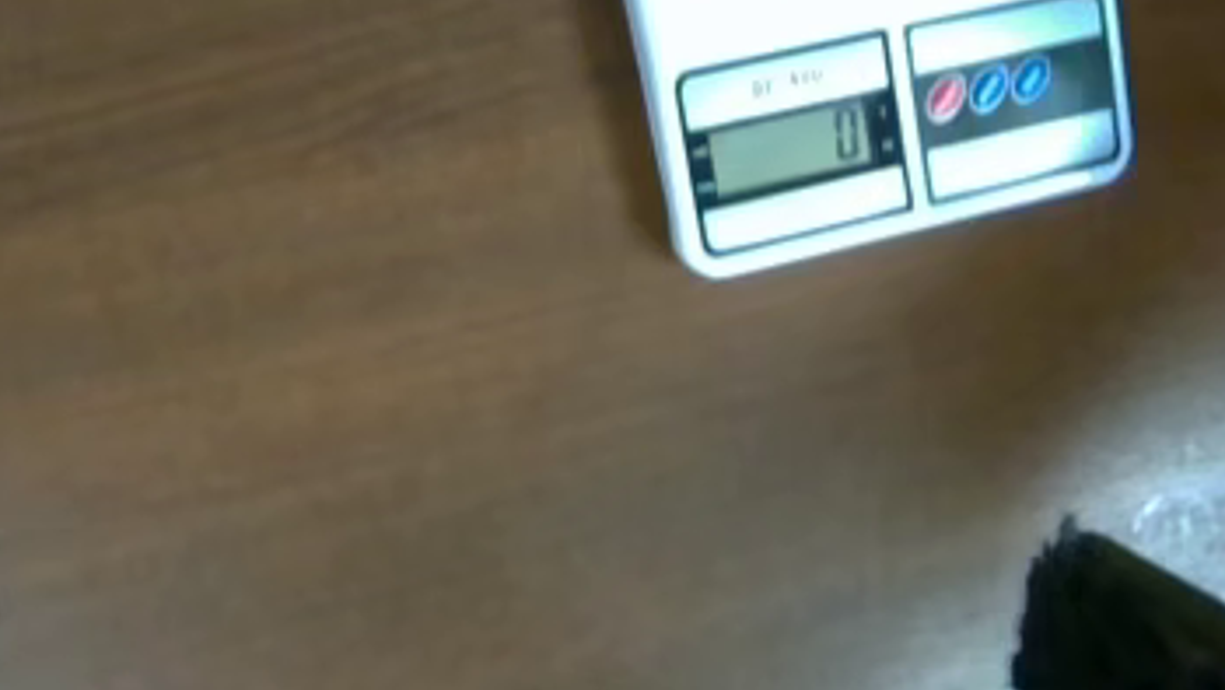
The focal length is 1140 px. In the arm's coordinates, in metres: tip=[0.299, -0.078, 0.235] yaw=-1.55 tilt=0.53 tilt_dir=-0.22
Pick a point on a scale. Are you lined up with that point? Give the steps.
Scale: at (883, 71)
Spot straight below the gripper: (400, 340)
Offset right in the image ≈ 0.143 m
Offset up in the image ≈ 0.083 m
Image right, in the arm's axes = (cos(yaw), sin(yaw)) = (cos(-1.55), sin(-1.55)) = (0.021, -1.000)
Image up, in the arm's axes = (-sin(yaw), cos(yaw)) = (1.000, 0.021)
Move = offset right · image right + offset up · image up = 0.143 · (0.021, -1.000) + 0.083 · (1.000, 0.021) = (0.086, -0.141) m
New position = tip + move = (0.299, -0.078) + (0.086, -0.141) = (0.385, -0.219) m
Distance to move = √(0.086² + (-0.141)²) = 0.165 m
Lined up (within 0.02 m)? 0.165 ≥ 0.02, so no
